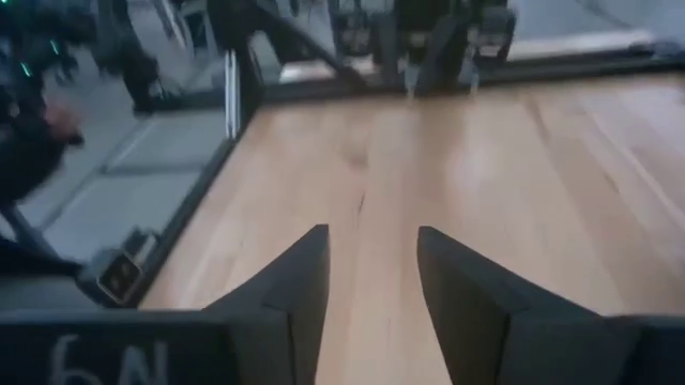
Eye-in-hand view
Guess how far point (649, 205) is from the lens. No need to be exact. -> 36 centimeters
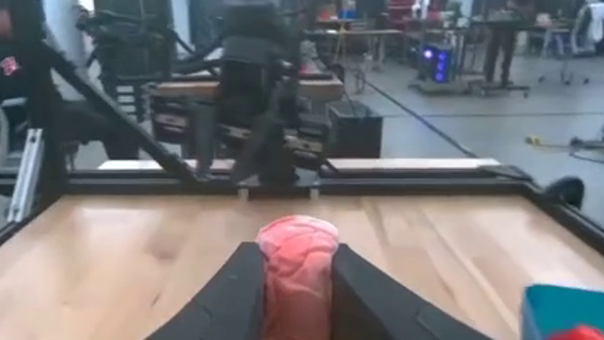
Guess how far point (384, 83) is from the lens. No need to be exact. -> 499 centimeters
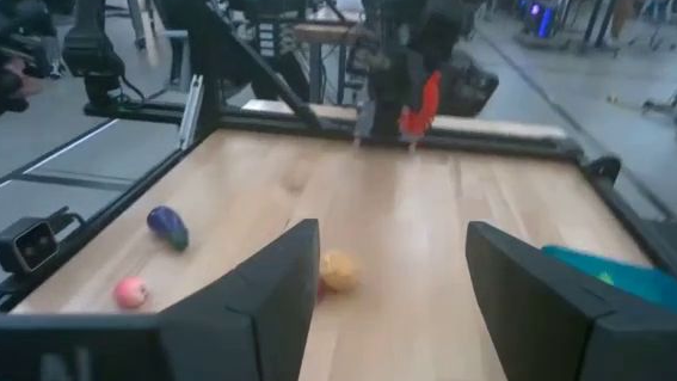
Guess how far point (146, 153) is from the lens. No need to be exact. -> 258 centimeters
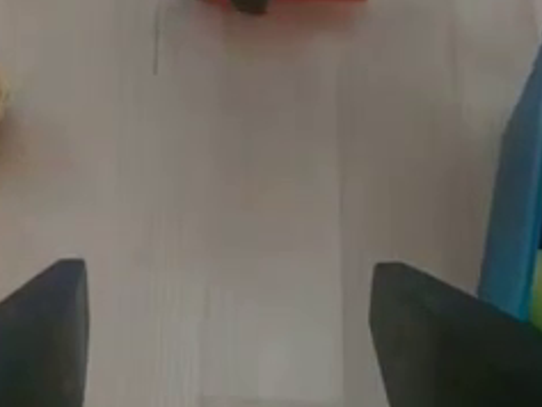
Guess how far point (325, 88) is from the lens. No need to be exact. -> 30 centimeters
